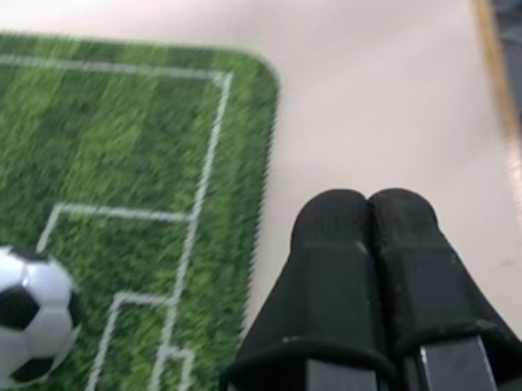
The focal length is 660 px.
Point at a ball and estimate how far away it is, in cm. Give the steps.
Position in the image: (5, 316)
Opposite edges: (5, 247), (5, 388)
Apparent size = 388 - 247 = 141 px
Actual size ≈ 2.6 cm
Distance = focal length * actual size / apparent size = 660 * 2.6 / 141 = 12.2 cm
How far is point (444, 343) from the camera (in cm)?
6.6
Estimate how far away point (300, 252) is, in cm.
8.3
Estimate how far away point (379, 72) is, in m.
0.184
